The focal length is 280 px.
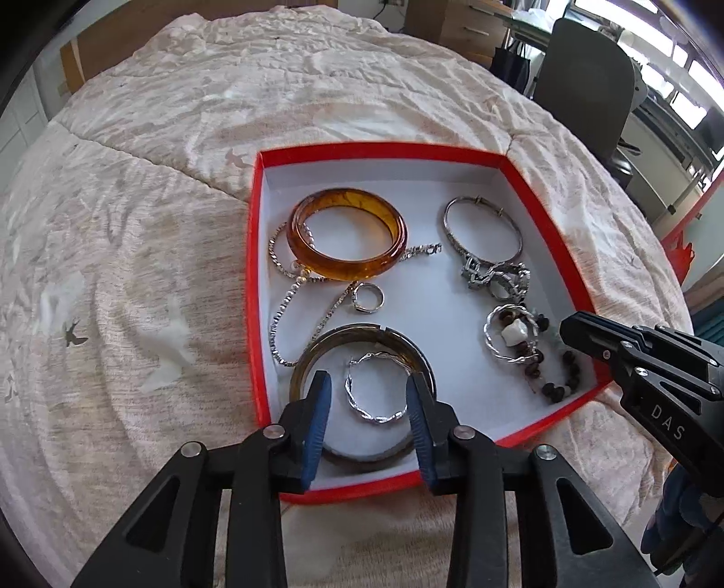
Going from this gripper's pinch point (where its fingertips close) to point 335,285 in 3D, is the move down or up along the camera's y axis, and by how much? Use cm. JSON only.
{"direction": "up", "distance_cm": 4.8}

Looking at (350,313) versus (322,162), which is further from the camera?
(322,162)

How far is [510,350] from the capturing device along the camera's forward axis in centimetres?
16.1

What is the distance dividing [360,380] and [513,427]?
0.097 metres

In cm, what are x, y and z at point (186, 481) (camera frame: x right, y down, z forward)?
(-4.7, 4.5, 5.0)

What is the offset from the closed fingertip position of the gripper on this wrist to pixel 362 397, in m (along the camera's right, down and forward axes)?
(-0.002, 0.012, 0.010)

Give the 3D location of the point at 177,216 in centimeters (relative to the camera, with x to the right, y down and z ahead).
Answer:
(-14.9, -7.2, 17.2)

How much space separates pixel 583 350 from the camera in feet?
0.409

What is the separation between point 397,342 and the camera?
0.486ft

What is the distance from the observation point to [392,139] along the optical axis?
235mm

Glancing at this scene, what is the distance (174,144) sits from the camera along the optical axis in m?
0.208

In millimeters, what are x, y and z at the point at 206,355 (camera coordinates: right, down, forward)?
(-89, 26, 133)

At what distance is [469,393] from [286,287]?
12.2 cm

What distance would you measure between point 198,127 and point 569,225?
0.400 meters

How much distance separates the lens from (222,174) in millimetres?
193

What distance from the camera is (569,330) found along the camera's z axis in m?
0.136

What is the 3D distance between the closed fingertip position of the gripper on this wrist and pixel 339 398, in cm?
2.1

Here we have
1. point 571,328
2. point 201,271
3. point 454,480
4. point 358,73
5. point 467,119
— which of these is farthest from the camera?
point 358,73

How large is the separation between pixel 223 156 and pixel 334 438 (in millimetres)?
246

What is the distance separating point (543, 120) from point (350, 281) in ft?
1.497

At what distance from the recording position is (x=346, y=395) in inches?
5.49

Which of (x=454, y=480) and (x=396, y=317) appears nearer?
(x=454, y=480)

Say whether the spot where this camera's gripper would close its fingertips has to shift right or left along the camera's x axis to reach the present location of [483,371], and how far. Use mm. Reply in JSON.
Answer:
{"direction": "right", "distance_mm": 69}

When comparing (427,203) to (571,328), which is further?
(427,203)

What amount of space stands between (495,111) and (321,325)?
0.387 metres

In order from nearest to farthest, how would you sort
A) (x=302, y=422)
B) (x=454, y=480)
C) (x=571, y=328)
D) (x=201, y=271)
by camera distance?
(x=454, y=480), (x=302, y=422), (x=571, y=328), (x=201, y=271)

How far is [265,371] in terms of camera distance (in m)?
0.120
